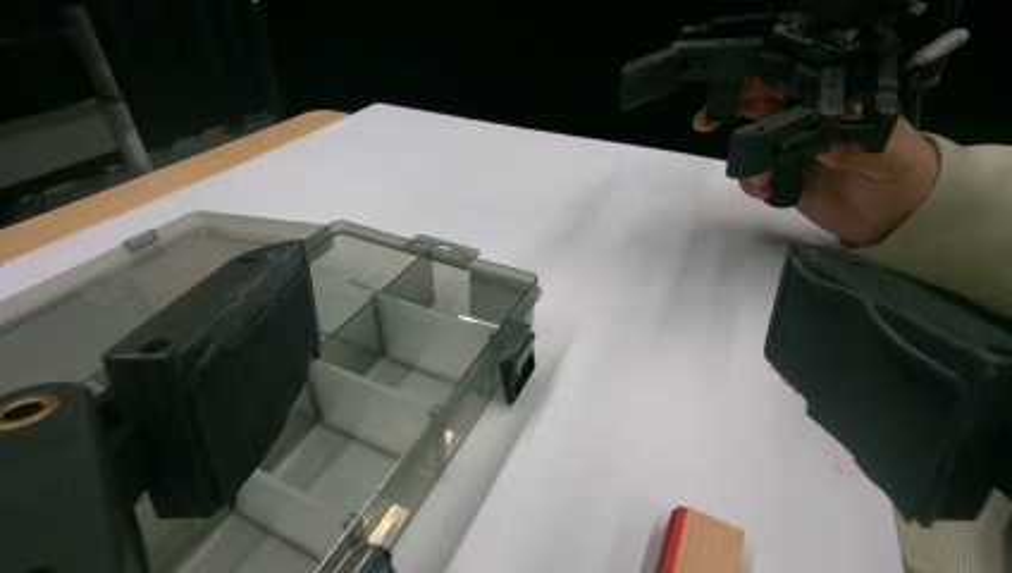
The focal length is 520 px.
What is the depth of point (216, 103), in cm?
229.8
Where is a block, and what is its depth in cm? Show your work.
Pixel: (700, 543)
Edges: (664, 539), (743, 539)
Size in the image = 743 − 664 = 79 px
Physical size ≈ 2.7 cm
Distance from the camera = focal length × physical size ÷ size in the image = 520 × 2.7 ÷ 79 = 17.8 cm
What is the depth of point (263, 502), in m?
0.178
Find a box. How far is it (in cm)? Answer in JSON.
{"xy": [395, 347], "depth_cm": 26.2}
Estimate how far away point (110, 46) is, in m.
1.870
